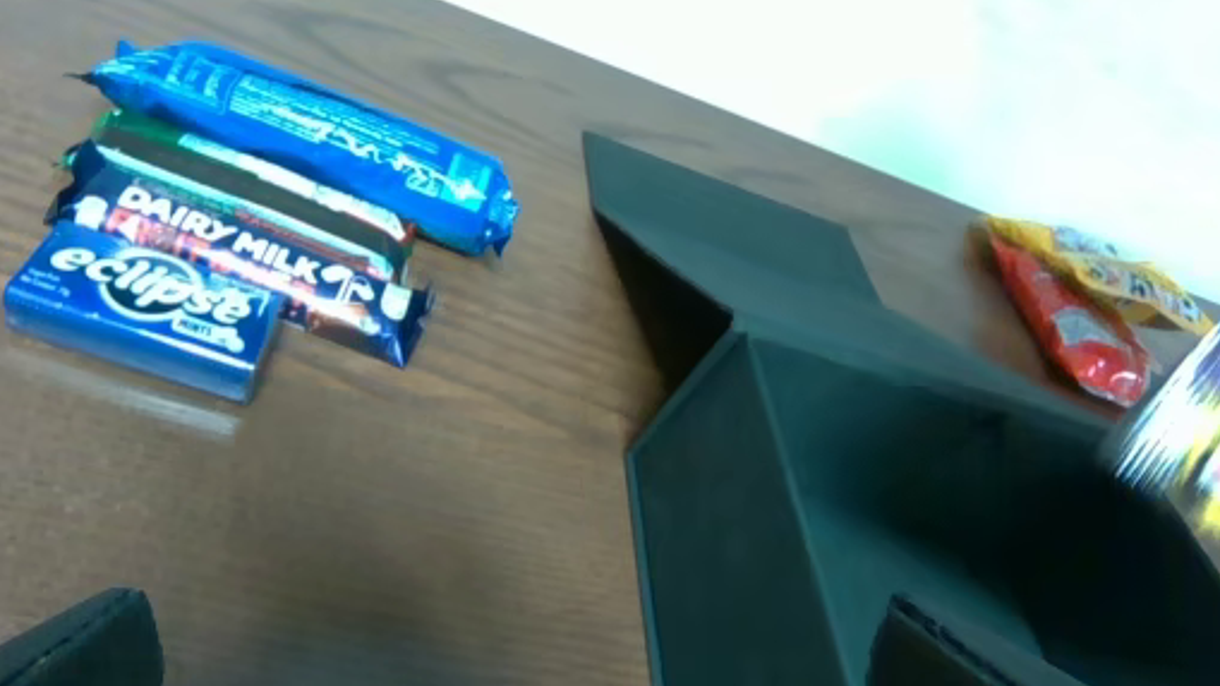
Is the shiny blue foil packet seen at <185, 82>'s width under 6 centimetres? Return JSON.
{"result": true}

